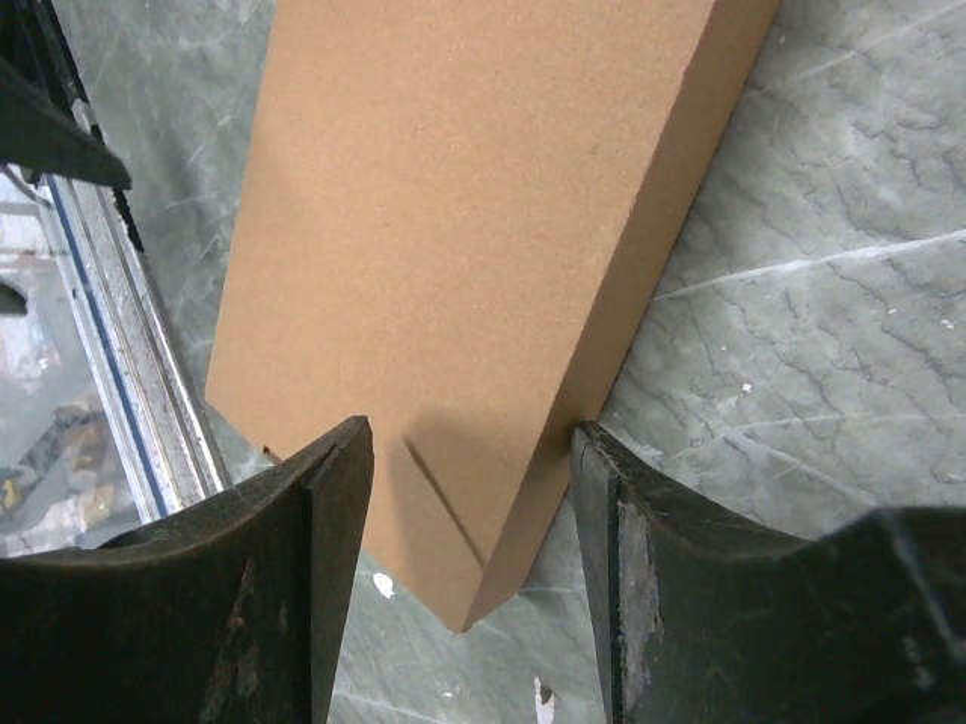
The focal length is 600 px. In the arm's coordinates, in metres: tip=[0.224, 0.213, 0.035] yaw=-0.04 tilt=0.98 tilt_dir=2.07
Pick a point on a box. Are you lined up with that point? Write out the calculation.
Box: at (474, 172)
Going straight down, the gripper lands at: (482, 424)
Gap right in the picture: about 0.004 m
Gap up in the picture: about 0.060 m
Picture right, in the arm's axes = (cos(yaw), sin(yaw)) = (cos(-0.04), sin(-0.04)) = (0.999, -0.040)
Picture up, in the arm's axes = (-sin(yaw), cos(yaw)) = (0.040, 0.999)
Move = gap right * picture right + gap up * picture up = 0.004 * (0.999, -0.040) + 0.060 * (0.040, 0.999) = (0.006, 0.060) m
New position = tip + move = (0.224, 0.213) + (0.006, 0.060) = (0.230, 0.273) m
Distance to move = sqrt(0.006^2 + 0.060^2) = 0.060 m
Lined up (within 0.02 m)? 0.060 >= 0.02, so no
